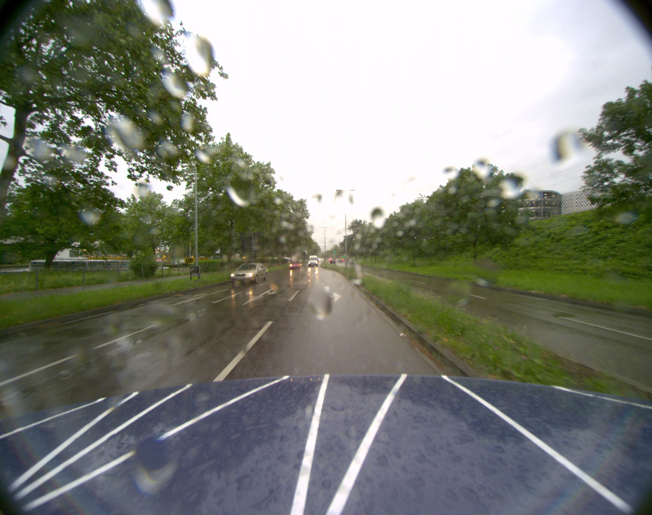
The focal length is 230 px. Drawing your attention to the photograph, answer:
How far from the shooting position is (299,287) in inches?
565

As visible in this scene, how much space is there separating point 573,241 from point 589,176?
51.4ft

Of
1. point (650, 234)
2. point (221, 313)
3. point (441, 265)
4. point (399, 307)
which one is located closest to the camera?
point (399, 307)

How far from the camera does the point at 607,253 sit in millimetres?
16126

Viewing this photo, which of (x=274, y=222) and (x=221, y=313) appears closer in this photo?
(x=221, y=313)

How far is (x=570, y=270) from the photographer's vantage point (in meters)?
15.2

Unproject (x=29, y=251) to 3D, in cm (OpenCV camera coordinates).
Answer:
(-2415, -71, 1856)

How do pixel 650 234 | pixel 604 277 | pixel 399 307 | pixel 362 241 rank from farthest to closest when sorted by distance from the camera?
pixel 362 241, pixel 650 234, pixel 604 277, pixel 399 307

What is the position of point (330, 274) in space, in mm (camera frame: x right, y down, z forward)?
(351, 1548, 24123)

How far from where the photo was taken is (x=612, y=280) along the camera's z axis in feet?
41.6

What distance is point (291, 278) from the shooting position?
20.4 metres

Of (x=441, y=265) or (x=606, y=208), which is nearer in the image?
(x=606, y=208)

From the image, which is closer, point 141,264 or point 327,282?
point 327,282

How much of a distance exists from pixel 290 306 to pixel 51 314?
23.9 ft

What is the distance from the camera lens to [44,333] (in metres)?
5.94

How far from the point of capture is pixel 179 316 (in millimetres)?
7244

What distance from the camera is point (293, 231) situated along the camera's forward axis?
154 ft

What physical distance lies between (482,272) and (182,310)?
23.1 meters

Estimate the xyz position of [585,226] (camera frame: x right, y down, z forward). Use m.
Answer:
(23.18, -2.96, 20.55)

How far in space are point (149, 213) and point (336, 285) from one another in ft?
138

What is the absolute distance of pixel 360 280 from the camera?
43.3 ft

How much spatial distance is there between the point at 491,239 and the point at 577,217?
40.2ft

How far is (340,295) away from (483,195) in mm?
19137
